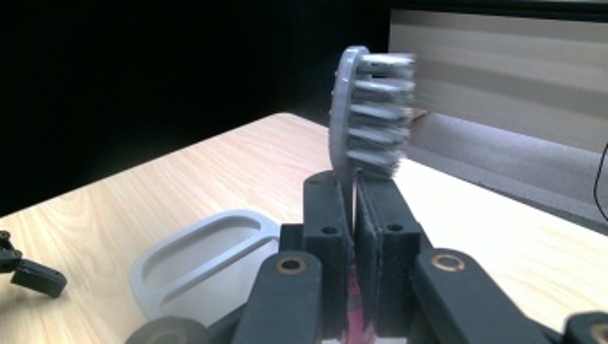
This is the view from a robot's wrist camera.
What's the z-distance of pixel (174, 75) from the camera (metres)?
around 1.160 metres
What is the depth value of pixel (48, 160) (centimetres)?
around 101.6 centimetres
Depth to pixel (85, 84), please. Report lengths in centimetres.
around 101.7 centimetres
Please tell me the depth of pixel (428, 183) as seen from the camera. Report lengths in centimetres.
around 43.4 centimetres
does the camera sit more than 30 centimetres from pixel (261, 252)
no
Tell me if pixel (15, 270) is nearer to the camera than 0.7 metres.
yes
